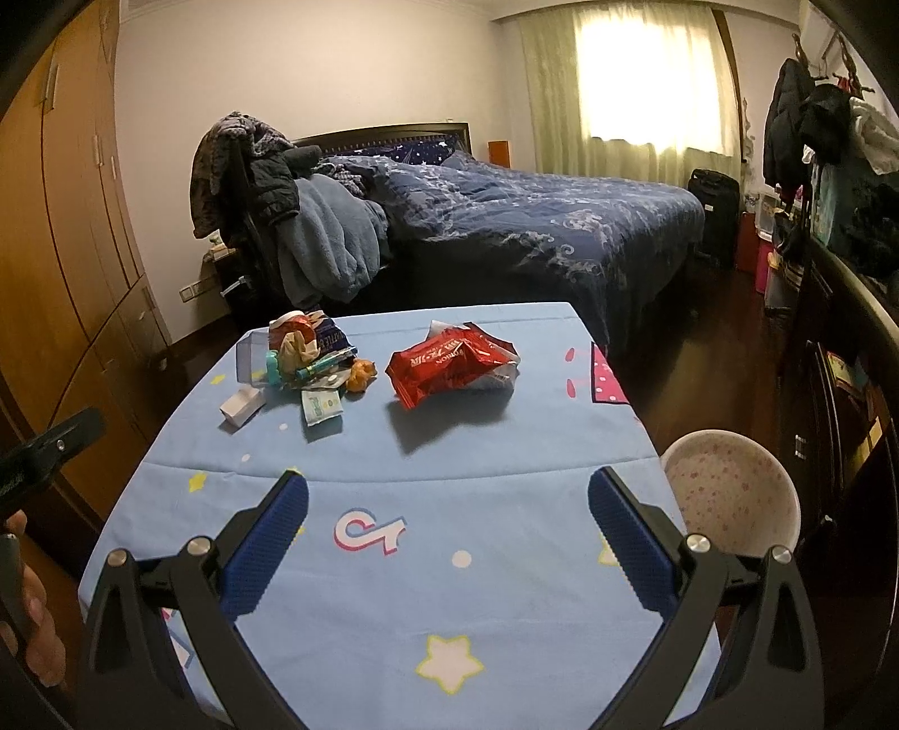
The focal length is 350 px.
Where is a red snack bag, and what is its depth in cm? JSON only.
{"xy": [454, 358], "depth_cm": 31.0}
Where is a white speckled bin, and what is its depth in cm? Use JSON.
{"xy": [735, 492], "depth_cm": 35.2}
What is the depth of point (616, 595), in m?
0.169
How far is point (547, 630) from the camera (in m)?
0.160
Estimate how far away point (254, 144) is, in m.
0.633
